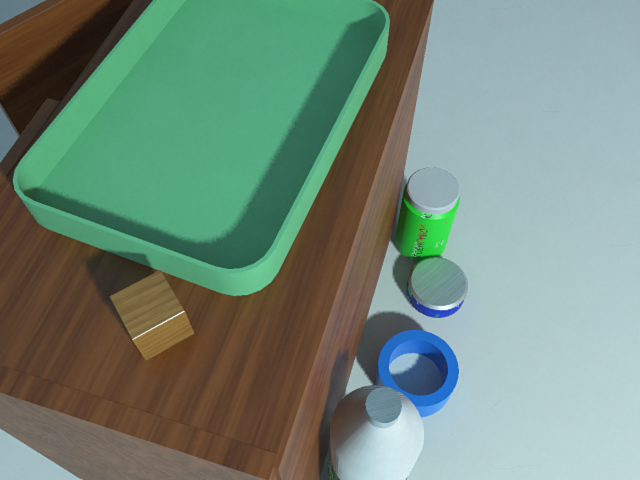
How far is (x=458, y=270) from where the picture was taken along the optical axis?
0.908 m

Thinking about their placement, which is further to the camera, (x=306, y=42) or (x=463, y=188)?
(x=463, y=188)

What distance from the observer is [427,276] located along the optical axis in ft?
2.962

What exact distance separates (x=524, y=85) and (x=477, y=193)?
267 millimetres

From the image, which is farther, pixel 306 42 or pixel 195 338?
pixel 306 42

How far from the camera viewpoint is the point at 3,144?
108.1 centimetres

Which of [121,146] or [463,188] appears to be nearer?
[121,146]

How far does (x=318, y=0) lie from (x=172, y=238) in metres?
0.279

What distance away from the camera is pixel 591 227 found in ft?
3.238

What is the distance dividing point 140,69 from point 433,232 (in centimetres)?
46.2

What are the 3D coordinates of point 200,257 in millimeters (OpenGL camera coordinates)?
(-89, -13, -475)

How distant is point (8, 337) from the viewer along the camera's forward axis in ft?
1.459

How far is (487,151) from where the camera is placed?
3.503 feet

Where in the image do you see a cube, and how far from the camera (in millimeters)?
[152, 315], 412 millimeters

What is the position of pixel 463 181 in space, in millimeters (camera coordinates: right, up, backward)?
(234, 96, -1035)

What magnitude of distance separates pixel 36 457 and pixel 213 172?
0.520 meters

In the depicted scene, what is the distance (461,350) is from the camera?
881 millimetres

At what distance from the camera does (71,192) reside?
50.7 centimetres
